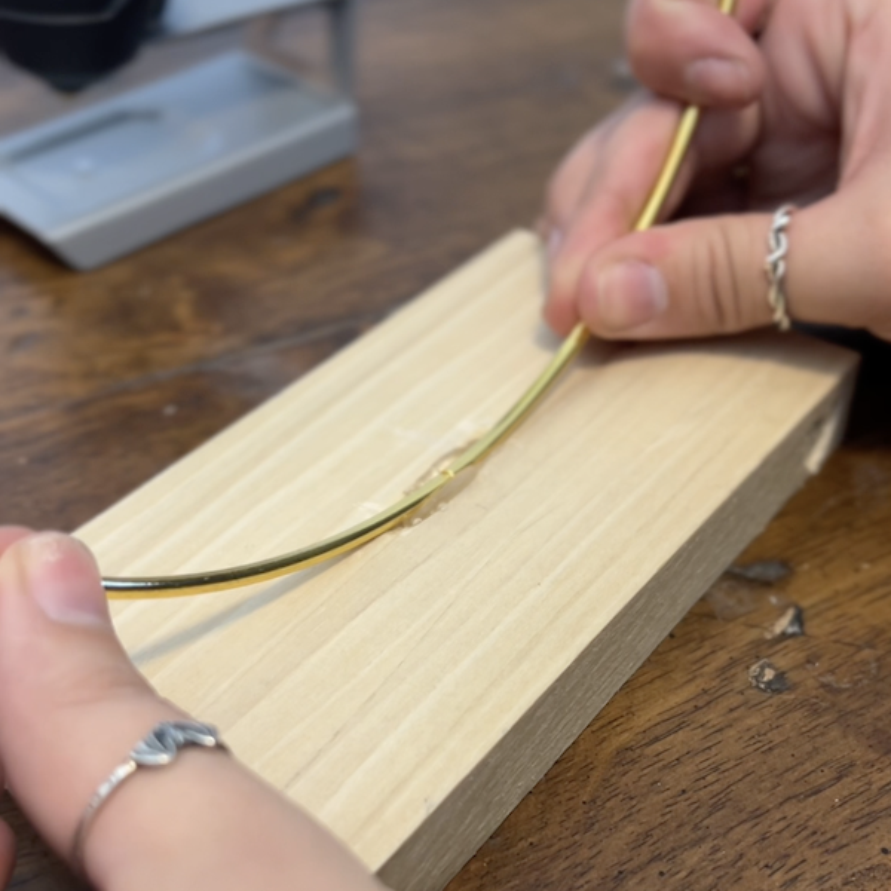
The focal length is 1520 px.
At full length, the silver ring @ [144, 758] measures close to 19 mm.
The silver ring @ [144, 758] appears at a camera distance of 161 mm.
